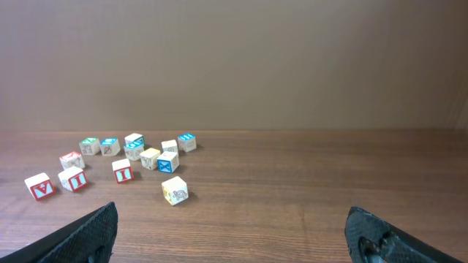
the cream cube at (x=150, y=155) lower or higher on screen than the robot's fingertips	Higher.
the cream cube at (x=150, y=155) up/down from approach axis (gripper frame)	7 in down.
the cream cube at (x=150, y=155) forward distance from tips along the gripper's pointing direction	13 in.
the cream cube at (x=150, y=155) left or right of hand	Left.
